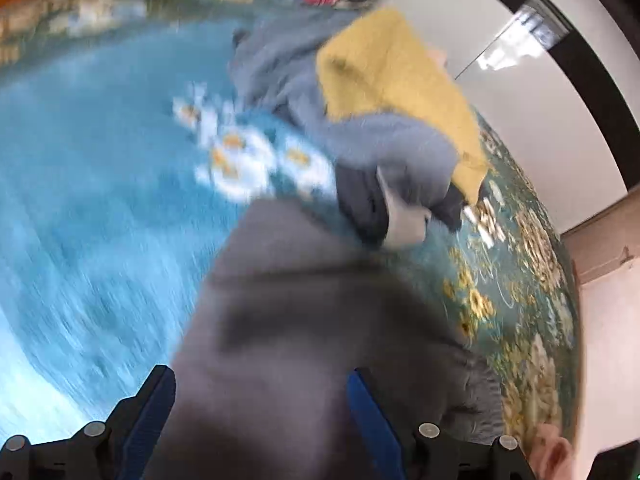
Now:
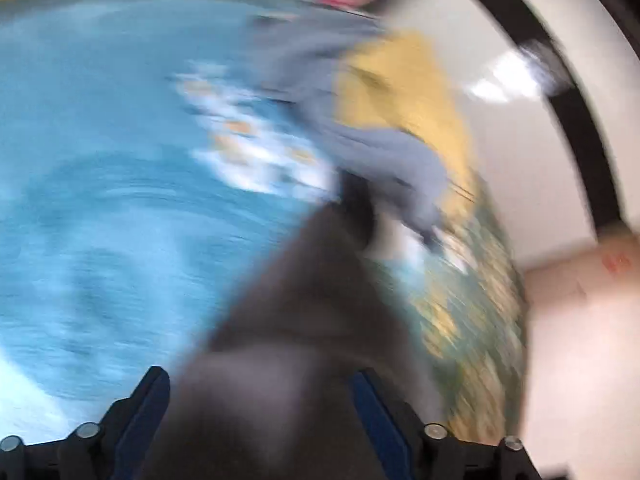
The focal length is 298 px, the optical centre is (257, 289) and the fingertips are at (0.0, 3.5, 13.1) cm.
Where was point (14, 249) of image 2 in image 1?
[34, 280]
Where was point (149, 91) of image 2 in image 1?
[143, 124]
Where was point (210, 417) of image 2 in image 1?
[218, 412]
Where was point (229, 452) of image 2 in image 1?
[238, 447]
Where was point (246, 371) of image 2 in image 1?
[251, 365]
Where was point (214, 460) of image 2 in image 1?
[225, 453]
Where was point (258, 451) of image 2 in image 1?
[267, 445]
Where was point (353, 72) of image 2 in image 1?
[327, 65]
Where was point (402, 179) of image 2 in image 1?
[400, 163]
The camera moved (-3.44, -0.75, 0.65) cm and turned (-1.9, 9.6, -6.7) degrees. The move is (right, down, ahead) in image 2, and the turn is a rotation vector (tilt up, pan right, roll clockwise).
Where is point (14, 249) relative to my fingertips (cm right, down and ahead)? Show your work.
Match in image 1: (34, 280)
Lens distortion: large, but it mostly cancels out here
Without the rotation = (34, 280) rotated by (1.9, -9.6, 6.7) degrees = (-53, 234)
Shift in x = -53 - 14 = -67 px
Pixels from centre = -53 - 257 = -310 px
Depth = (focal length · move right - pixels from centre · move ahead) / shift = (298 · (-3.44) - (-310) · 0.65) / (-67) = (-1025.12 - (-201.5)) / (-67) = -823.62 / (-67) = 12.3 cm
Right of the camera ≈ -13.4 cm
Down from the camera ≈ -2.3 cm
Offset = (right, down, depth) - fingertips = (-13.4, -2.3, 12.3) - (0.0, 3.5, 13.1) = (-13.4, -5.8, -0.8) cm
Is that point where the fingertips would close? no
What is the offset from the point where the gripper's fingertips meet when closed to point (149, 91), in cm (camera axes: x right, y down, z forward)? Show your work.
Match in image 1: (143, 124)
Lens distortion: large, but it mostly cancels out here
Without the rotation = (143, 124) rotated by (1.9, -9.6, 6.7) degrees = (102, 80)
Shift in x = 102 - 149 = -47 px
Pixels from centre = 102 - 257 = -155 px
Depth = (focal length · move right - pixels from centre · move ahead) / shift = (298 · (-3.44) - (-155) · 0.65) / (-47) = (-1025.12 - (-100.75)) / (-47) = -924.37 / (-47) = 19.7 cm
Right of the camera ≈ -9.0 cm
Down from the camera ≈ -16.6 cm
Offset = (right, down, depth) - fingertips = (-9.0, -16.6, 19.7) - (0.0, 3.5, 13.1) = (-9.0, -20.1, 6.6) cm
Is that point where the fingertips would close? no
